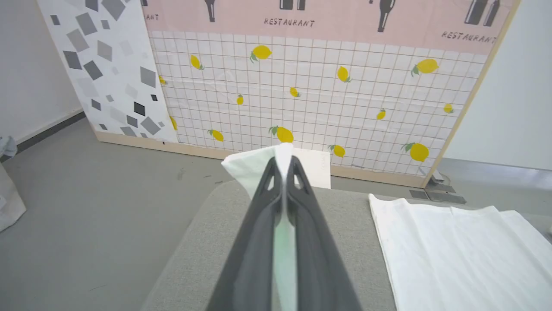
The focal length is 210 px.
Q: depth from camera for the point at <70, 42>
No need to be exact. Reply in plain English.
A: In camera coordinates, the point at <70, 42> has a depth of 0.93 meters.
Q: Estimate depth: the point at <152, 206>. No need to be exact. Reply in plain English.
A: From where the picture was taken, the point at <152, 206> is about 0.93 meters away.
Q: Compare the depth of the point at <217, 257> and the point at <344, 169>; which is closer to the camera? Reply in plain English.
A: Comparing how far the point at <217, 257> and the point at <344, 169> are from the camera, the nearer is the point at <217, 257>.
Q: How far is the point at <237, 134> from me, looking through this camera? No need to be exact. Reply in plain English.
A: The z-distance from the camera to the point at <237, 134> is 1.06 meters.
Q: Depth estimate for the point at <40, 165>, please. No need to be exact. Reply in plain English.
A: Relative to the camera, the point at <40, 165> sits at a depth of 1.13 meters.
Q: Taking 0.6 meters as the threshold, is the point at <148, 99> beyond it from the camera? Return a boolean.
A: true
